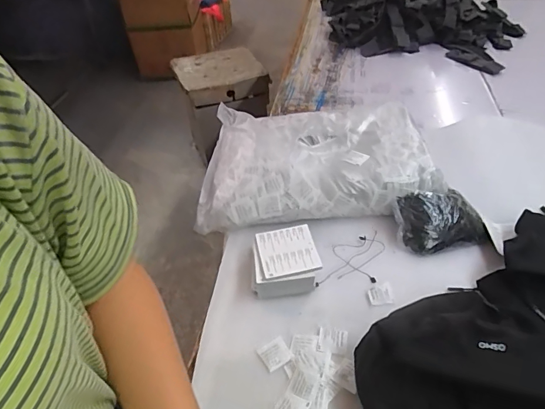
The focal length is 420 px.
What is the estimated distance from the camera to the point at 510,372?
1.390ft

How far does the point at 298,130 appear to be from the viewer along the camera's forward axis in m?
0.913

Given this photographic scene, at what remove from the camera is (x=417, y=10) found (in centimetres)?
140.7

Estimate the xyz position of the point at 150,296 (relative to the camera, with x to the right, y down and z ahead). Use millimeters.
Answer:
(-106, 80, 377)

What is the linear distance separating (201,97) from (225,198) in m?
1.309

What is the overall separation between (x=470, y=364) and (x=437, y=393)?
0.155 feet

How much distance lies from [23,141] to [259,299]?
490 millimetres

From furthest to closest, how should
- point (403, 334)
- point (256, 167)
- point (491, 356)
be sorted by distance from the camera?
point (256, 167), point (403, 334), point (491, 356)

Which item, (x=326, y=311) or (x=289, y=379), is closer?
(x=289, y=379)

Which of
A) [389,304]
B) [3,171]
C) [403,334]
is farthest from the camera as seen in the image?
[389,304]

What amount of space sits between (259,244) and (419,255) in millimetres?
278

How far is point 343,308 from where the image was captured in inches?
25.71

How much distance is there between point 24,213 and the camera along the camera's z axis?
0.815ft

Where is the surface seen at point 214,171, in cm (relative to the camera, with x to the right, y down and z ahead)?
(-11.9, -6.9, 88.7)

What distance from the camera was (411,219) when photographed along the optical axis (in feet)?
2.376

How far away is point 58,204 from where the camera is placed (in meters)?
0.270

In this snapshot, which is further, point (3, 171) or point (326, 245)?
point (326, 245)

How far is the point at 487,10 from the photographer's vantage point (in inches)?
61.97

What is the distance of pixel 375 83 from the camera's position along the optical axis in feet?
4.155

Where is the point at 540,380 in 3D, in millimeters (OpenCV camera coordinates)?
(273, 179, 411)

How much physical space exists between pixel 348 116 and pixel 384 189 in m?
0.253

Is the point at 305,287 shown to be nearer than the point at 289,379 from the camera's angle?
No

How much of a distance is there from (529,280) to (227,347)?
1.504 feet
